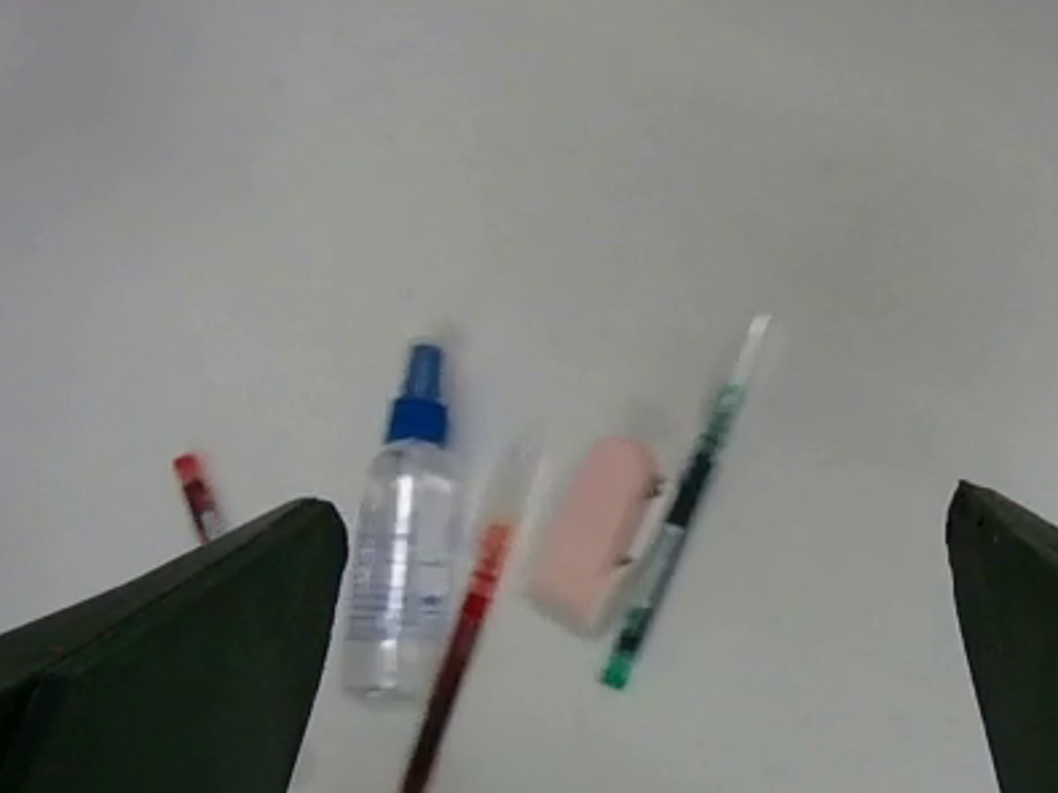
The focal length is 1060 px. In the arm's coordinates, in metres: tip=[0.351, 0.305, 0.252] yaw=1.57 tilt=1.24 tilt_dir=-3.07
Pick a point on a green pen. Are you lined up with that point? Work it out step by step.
Green pen: pixel (654, 574)
Where the gripper would land, going straight down: (825, 663)
Offset right in the image ≈ -0.057 m
Offset up in the image ≈ 0.031 m
Image right, in the arm's axes = (cos(yaw), sin(yaw)) = (cos(1.57), sin(1.57)) = (0.001, 1.000)
Image up, in the arm's axes = (-sin(yaw), cos(yaw)) = (-1.000, 0.001)
Move = offset right × image right + offset up × image up = -0.057 × (0.001, 1.000) + 0.031 × (-1.000, 0.001) = (-0.031, -0.057) m
Target = tip + move = (0.351, 0.305) + (-0.031, -0.057) = (0.320, 0.248) m
Length of the move = √((-0.031)² + (-0.057)²) = 0.065 m
Lined up (within 0.02 m)? 0.065 ≥ 0.02, so no
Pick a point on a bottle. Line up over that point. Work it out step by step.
Bottle: pixel (403, 539)
Where the gripper would land, going straight down: (825, 663)
Offset right in the image ≈ -0.145 m
Offset up in the image ≈ 0.046 m
Image right, in the arm's axes = (cos(yaw), sin(yaw)) = (cos(1.57), sin(1.57)) = (0.001, 1.000)
Image up, in the arm's axes = (-sin(yaw), cos(yaw)) = (-1.000, 0.001)
Move = offset right × image right + offset up × image up = -0.145 × (0.001, 1.000) + 0.046 × (-1.000, 0.001) = (-0.046, -0.145) m
Target = tip + move = (0.351, 0.305) + (-0.046, -0.145) = (0.305, 0.160) m
Length of the move = √((-0.046)² + (-0.145)²) = 0.152 m
Lined up before moving (within 0.02 m)? 0.152 ≥ 0.02, so no
